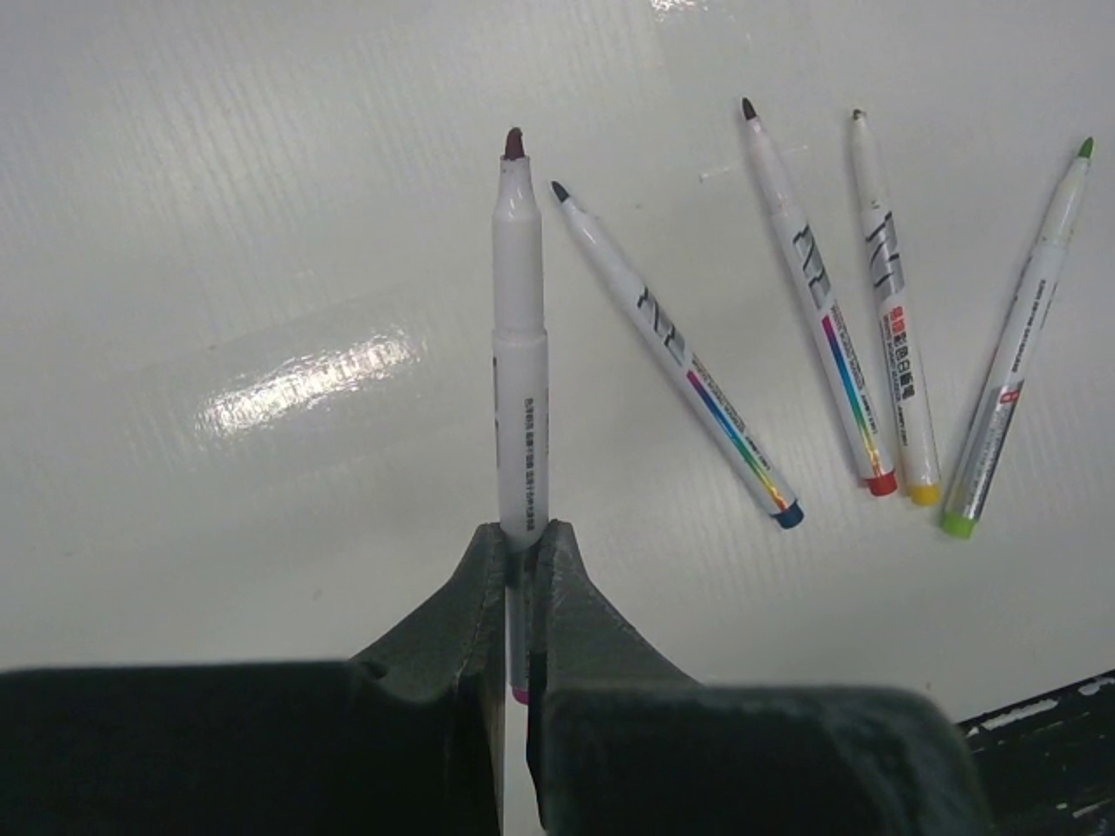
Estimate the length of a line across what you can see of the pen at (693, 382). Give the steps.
Real span: about 13.4 cm
Edges: (553, 183), (794, 524)
Span in pixels = sqrt((794 - 553)^2 + (524 - 183)^2) = 418 px
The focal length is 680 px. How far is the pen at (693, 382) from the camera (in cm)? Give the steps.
Depth = focal length * real span / span in pixels = 680 * 13.4 / 418 = 21.8 cm
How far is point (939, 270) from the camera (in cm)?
22.0
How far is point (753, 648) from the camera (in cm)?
23.7
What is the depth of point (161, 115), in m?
0.201
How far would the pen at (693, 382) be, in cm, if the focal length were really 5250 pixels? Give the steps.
Depth = focal length * real span / span in pixels = 5250 * 13.4 / 418 = 168.3 cm
